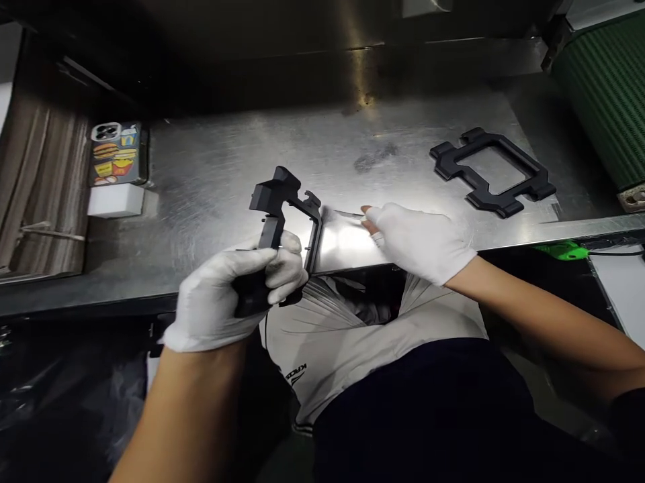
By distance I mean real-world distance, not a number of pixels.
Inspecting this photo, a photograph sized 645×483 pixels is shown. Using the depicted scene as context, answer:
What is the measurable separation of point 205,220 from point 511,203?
1.534ft

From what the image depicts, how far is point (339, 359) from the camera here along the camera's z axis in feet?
1.339

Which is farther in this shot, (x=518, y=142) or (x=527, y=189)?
(x=518, y=142)

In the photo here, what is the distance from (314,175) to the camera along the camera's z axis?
37.9 cm

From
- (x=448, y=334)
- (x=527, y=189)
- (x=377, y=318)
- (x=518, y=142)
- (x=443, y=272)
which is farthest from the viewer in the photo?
(x=377, y=318)

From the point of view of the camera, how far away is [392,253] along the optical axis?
22.9 centimetres

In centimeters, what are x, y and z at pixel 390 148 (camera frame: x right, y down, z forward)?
(11.2, -20.7, 35.0)

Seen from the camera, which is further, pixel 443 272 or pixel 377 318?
pixel 377 318

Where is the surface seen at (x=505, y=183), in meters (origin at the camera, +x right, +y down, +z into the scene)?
(0.284, -0.124, 0.278)

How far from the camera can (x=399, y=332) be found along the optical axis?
40.8 centimetres

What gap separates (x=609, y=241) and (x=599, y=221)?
0.571ft

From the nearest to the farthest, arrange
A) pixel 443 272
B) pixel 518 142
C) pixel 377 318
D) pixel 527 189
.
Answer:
pixel 443 272
pixel 527 189
pixel 518 142
pixel 377 318

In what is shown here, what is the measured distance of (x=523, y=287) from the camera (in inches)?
7.02

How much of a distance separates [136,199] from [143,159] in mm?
95

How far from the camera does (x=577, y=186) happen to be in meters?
0.242

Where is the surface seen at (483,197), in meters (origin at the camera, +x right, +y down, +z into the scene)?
(0.231, -0.087, 0.268)

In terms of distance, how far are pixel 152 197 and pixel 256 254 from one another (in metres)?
0.353

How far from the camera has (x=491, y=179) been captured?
0.938 ft

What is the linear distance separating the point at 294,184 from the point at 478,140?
0.987 feet

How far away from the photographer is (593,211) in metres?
0.226

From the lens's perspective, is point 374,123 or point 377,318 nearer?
point 374,123

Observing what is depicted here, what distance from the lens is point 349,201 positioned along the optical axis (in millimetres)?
344

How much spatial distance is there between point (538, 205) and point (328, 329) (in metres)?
0.479
